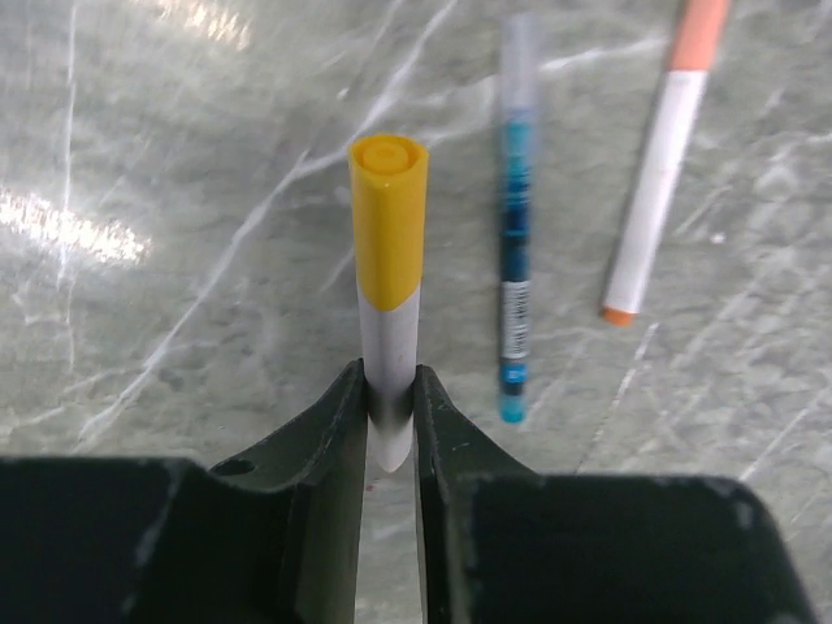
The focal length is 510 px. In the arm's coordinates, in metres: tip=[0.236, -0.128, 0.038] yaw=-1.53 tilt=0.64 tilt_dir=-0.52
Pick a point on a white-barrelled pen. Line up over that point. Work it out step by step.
White-barrelled pen: pixel (388, 341)
Where the gripper would land: (366, 339)
Error right in the image: about -0.010 m (measured parallel to the ground, though from here the point appears right of the landing spot)
Error up in the image: about 0.023 m
Image right, in the arm's axes = (cos(yaw), sin(yaw)) = (cos(-1.53), sin(-1.53)) = (0.041, -0.999)
Image up, in the arm's axes = (-sin(yaw), cos(yaw)) = (0.999, 0.041)
Move = error right * image right + error up * image up = -0.010 * (0.041, -0.999) + 0.023 * (0.999, 0.041) = (0.023, 0.011) m
Goal = tip + move = (0.236, -0.128) + (0.023, 0.011) = (0.259, -0.117) m
Length of the move = sqrt(0.023^2 + 0.011^2) = 0.025 m
Lined up before the move (within 0.02 m)? 0.025 >= 0.02, so no
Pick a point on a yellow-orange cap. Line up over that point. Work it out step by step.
Yellow-orange cap: pixel (389, 221)
Where the gripper would land: (366, 339)
Error right in the image: about -0.016 m (measured parallel to the ground, though from here the point appears right of the landing spot)
Error up in the image: about 0.053 m
Image right, in the arm's axes = (cos(yaw), sin(yaw)) = (cos(-1.53), sin(-1.53)) = (0.041, -0.999)
Image up, in the arm's axes = (-sin(yaw), cos(yaw)) = (0.999, 0.041)
Move = error right * image right + error up * image up = -0.016 * (0.041, -0.999) + 0.053 * (0.999, 0.041) = (0.052, 0.018) m
Goal = tip + move = (0.236, -0.128) + (0.052, 0.018) = (0.288, -0.110) m
Length of the move = sqrt(0.052^2 + 0.018^2) = 0.055 m
Lined up before the move (within 0.02 m)? 0.055 >= 0.02, so no
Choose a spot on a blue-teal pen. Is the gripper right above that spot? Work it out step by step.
Blue-teal pen: pixel (516, 247)
Where the gripper would land: (366, 339)
Error right in the image: about 0.051 m
Error up in the image: about 0.030 m
Image right, in the arm's axes = (cos(yaw), sin(yaw)) = (cos(-1.53), sin(-1.53)) = (0.041, -0.999)
Image up, in the arm's axes = (-sin(yaw), cos(yaw)) = (0.999, 0.041)
Move = error right * image right + error up * image up = 0.051 * (0.041, -0.999) + 0.030 * (0.999, 0.041) = (0.032, -0.050) m
Goal = tip + move = (0.236, -0.128) + (0.032, -0.050) = (0.268, -0.178) m
Length of the move = sqrt(0.032^2 + (-0.050)^2) = 0.059 m
Lined up (within 0.02 m)? 0.059 >= 0.02, so no
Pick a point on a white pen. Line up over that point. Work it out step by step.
White pen: pixel (650, 208)
Where the gripper would land: (366, 339)
Error right in the image: about 0.105 m
Error up in the image: about 0.042 m
Image right, in the arm's axes = (cos(yaw), sin(yaw)) = (cos(-1.53), sin(-1.53)) = (0.041, -0.999)
Image up, in the arm's axes = (-sin(yaw), cos(yaw)) = (0.999, 0.041)
Move = error right * image right + error up * image up = 0.105 * (0.041, -0.999) + 0.042 * (0.999, 0.041) = (0.046, -0.103) m
Goal = tip + move = (0.236, -0.128) + (0.046, -0.103) = (0.282, -0.231) m
Length of the move = sqrt(0.046^2 + (-0.103)^2) = 0.113 m
Lined up before the move (within 0.02 m)? 0.113 >= 0.02, so no
